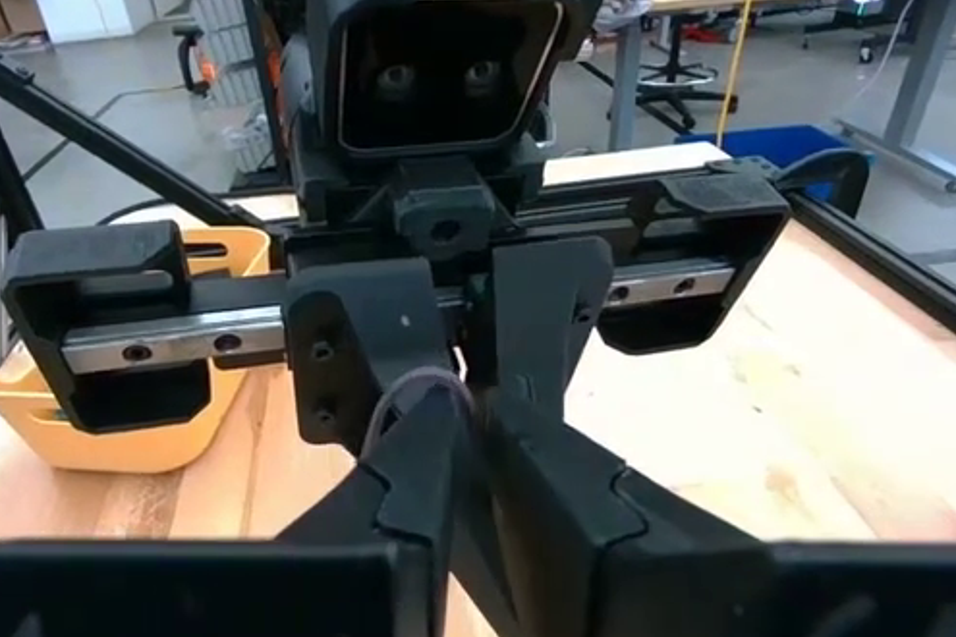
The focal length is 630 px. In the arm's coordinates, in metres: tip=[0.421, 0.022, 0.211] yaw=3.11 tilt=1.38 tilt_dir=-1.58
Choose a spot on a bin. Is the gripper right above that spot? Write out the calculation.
Bin: pixel (157, 448)
Spot straight below the gripper: below the image
Offset right in the image ~ -0.181 m
Offset up in the image ~ 0.189 m
Image right, in the arm's axes = (cos(yaw), sin(yaw)) = (cos(3.11), sin(3.11)) = (-1.000, 0.032)
Image up, in the arm's axes = (-sin(yaw), cos(yaw)) = (-0.032, -1.000)
Move = offset right * image right + offset up * image up = -0.181 * (-1.000, 0.032) + 0.189 * (-0.032, -1.000) = (0.175, -0.195) m
Target = tip + move = (0.421, 0.022) + (0.175, -0.195) = (0.596, -0.173) m
Length of the move = sqrt(0.175**2 + (-0.195)**2) = 0.262 m
Lined up (within 0.02 m)? 0.262 >= 0.02, so no
